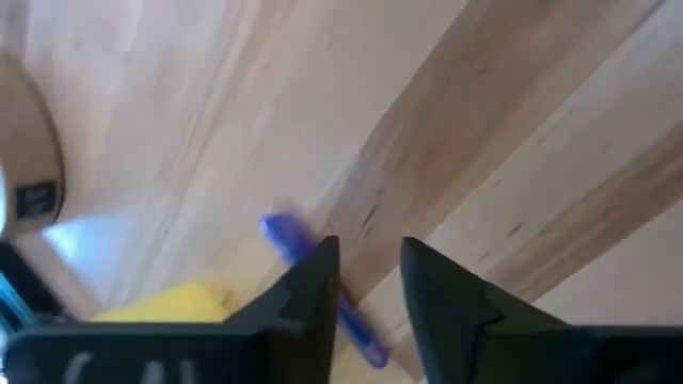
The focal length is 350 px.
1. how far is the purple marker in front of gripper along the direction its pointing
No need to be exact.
Approx. 5 centimeters.
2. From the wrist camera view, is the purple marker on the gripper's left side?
Yes.
